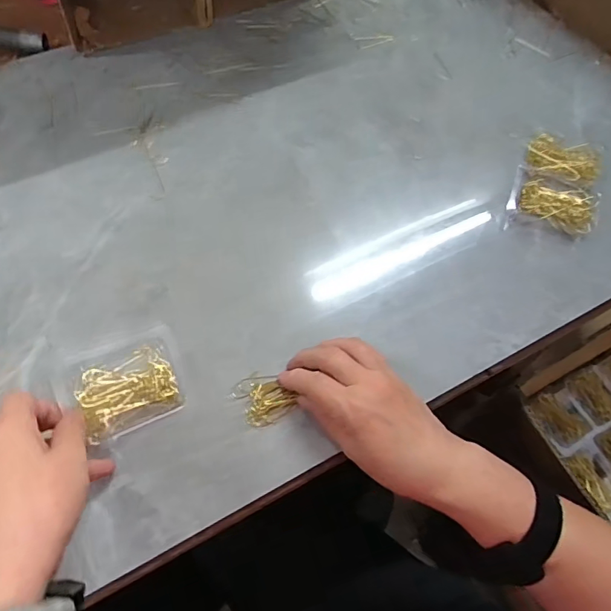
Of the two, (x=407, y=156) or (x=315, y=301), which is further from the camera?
(x=407, y=156)

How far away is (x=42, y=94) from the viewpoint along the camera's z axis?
0.57m

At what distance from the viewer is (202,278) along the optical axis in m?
0.44

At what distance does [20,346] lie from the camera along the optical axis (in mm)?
406

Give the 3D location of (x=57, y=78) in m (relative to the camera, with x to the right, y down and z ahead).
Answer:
(-0.306, -0.281, 0.586)

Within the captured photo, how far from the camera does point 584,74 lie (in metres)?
0.61

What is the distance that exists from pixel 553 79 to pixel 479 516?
56.5cm

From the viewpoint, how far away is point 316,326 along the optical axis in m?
0.42

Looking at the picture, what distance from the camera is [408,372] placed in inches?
15.78

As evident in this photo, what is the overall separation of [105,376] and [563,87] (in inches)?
24.99

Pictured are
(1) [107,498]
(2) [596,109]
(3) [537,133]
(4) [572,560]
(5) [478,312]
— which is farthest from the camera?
(2) [596,109]

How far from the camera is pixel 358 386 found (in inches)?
13.36

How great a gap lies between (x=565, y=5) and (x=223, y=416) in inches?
32.66

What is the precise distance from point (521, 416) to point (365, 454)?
0.714 ft

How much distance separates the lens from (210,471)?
14.16 inches

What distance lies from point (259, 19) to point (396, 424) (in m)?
0.60

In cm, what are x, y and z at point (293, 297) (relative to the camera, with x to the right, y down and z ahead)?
(-1.1, -0.8, 43.6)

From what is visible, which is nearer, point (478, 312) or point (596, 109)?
point (478, 312)

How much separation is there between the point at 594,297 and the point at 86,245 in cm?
48.6

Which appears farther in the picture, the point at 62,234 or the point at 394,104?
the point at 394,104

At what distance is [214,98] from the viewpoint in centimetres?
57.2

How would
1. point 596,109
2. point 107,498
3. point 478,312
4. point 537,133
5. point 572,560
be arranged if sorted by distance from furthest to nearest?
point 596,109, point 537,133, point 478,312, point 107,498, point 572,560

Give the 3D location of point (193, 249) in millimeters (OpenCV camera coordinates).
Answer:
(-107, -54, 452)
